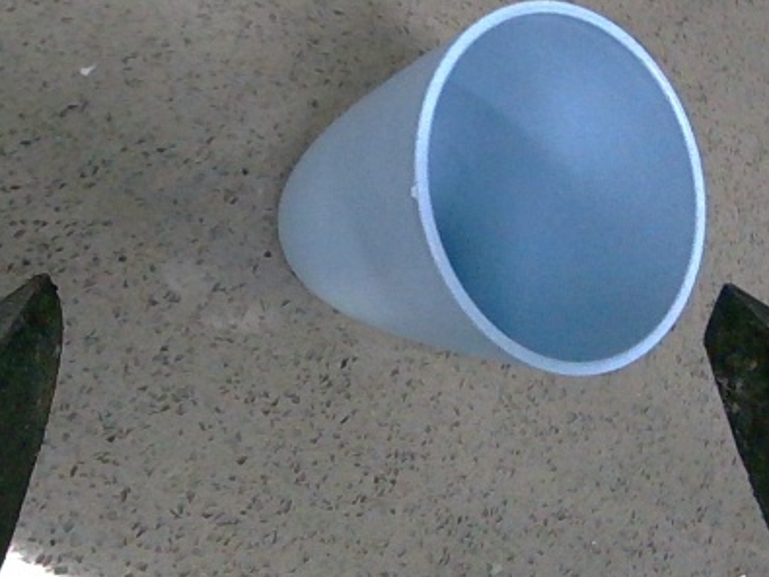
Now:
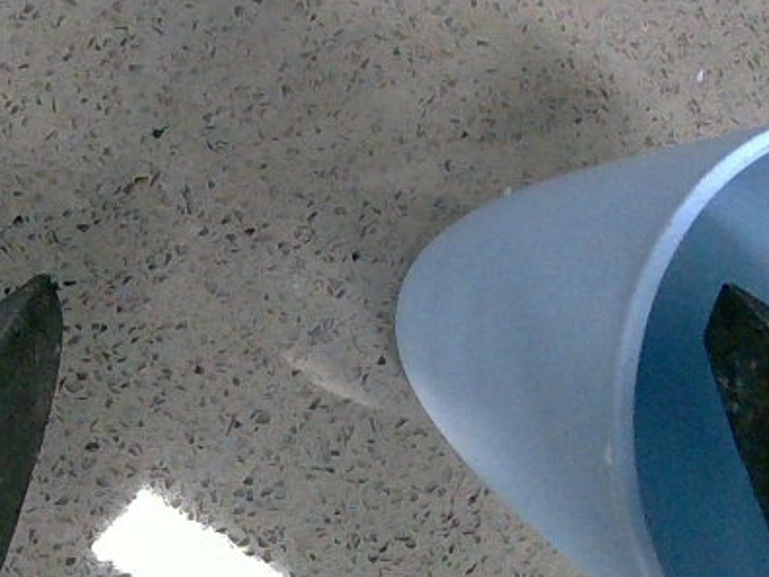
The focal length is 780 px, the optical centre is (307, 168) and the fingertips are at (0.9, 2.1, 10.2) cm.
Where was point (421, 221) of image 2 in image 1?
[295, 145]
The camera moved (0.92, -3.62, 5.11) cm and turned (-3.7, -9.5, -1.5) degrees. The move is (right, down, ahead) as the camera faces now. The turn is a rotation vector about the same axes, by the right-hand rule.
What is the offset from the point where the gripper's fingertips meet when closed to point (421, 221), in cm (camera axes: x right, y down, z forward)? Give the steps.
Same point in image 1: (295, 145)
Lens distortion: small
Corrected for the turn = (295, 145) rotated by (3.7, 9.5, 1.5) degrees = (427, 95)
Disparity in y = 95 − 221 = -126 px
Pixels from centre = 95 − 168 = -73 px
Depth = (focal length × move down − pixels from centre × move ahead) / disparity = (780 × (-3.62) − (-73) × 5.11) / (-126) = (-2823.6 − (-373.03)) / (-126) = -2450.57 / (-126) = 19.4 cm
Right of the camera = (x − centre x) × depth / focal length = (421 − 307) × 19.4 / 780 = 2.8 cm
Down from the camera = (y − centre y) × depth / focal length = (221 − 168) × 19.4 / 780 = 1.3 cm
From the fingertips = (right, down, depth) − fingertips = (2.8, 1.3, 19.4) − (0.9, 2.1, 10.2) = (1.9, -0.8, 9.2) cm
Between the fingers? no
